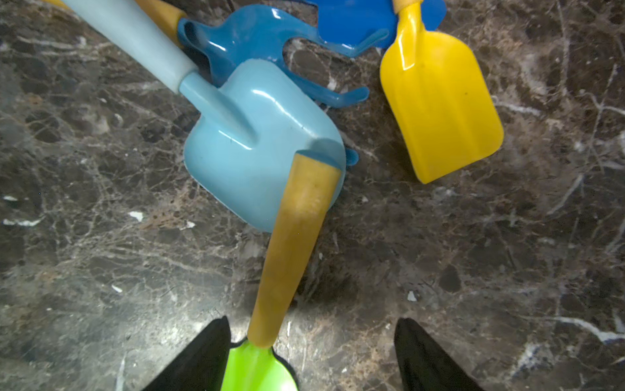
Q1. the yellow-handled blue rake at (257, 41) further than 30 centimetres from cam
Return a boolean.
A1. False

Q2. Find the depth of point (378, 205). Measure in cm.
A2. 14.9 centimetres

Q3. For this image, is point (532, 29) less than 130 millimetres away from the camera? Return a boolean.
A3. False

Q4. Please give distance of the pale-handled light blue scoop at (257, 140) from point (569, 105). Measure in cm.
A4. 23.5 centimetres

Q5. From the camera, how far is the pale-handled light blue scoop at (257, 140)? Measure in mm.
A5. 132 millimetres

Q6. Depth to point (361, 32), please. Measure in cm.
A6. 14.6 centimetres

